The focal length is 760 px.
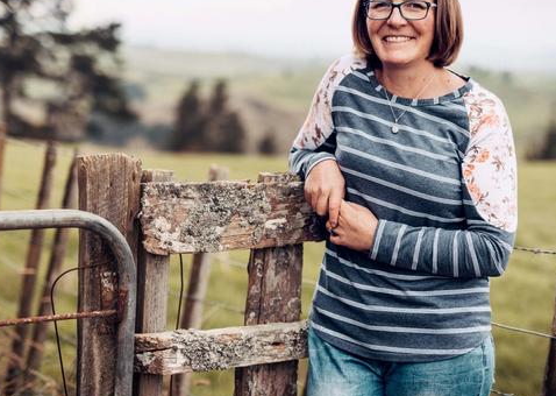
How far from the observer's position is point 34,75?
3447 cm

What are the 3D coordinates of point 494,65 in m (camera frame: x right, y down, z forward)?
(7.22, -4.40, 25.10)

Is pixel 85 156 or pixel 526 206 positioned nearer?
pixel 85 156

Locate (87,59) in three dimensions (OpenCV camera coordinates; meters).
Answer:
(-9.24, -6.69, 36.28)

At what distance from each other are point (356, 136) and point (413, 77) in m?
0.31

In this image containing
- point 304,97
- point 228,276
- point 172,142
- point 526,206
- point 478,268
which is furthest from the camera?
point 304,97

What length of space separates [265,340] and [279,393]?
0.29m

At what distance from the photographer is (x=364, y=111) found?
9.45ft

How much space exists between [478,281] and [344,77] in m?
0.93

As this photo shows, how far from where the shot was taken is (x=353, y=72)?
298 cm

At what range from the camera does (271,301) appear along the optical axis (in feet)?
10.6

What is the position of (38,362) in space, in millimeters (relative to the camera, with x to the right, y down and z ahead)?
(-1742, 1198, 5536)

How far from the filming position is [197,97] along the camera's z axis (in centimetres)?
4633

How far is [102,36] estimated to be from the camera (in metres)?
36.3

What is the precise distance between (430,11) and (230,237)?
1.17 meters

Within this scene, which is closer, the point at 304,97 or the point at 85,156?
the point at 85,156

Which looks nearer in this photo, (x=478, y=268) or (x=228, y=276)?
(x=478, y=268)

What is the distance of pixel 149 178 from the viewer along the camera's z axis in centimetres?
293

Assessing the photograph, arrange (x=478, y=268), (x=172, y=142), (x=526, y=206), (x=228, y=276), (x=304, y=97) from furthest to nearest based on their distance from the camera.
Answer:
1. (x=304, y=97)
2. (x=172, y=142)
3. (x=526, y=206)
4. (x=228, y=276)
5. (x=478, y=268)

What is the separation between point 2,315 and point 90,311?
16.3 ft

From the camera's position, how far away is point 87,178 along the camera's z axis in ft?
9.12

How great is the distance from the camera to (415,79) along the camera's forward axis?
2847 millimetres

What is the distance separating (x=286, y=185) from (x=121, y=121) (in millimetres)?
36341
